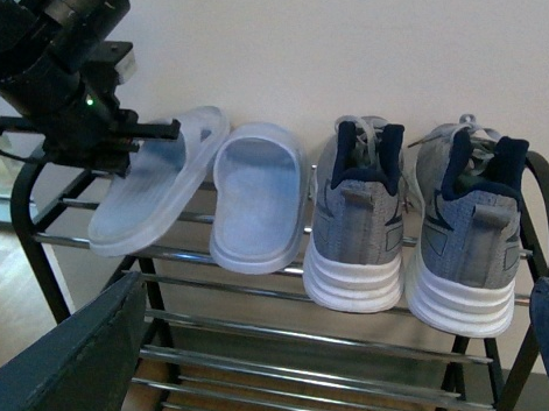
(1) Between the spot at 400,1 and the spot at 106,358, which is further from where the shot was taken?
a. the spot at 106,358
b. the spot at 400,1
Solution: b
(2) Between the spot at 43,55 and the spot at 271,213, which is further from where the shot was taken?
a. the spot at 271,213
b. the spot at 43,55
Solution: a
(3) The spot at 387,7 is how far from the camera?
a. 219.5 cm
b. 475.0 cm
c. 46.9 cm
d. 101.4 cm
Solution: c
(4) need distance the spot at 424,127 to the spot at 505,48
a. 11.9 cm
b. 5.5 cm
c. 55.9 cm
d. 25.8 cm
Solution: a
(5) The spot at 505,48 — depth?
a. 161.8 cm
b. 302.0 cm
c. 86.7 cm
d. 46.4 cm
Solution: d
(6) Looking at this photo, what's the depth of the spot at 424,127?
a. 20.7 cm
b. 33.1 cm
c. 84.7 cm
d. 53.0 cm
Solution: d
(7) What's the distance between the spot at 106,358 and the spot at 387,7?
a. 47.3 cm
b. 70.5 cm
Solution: a
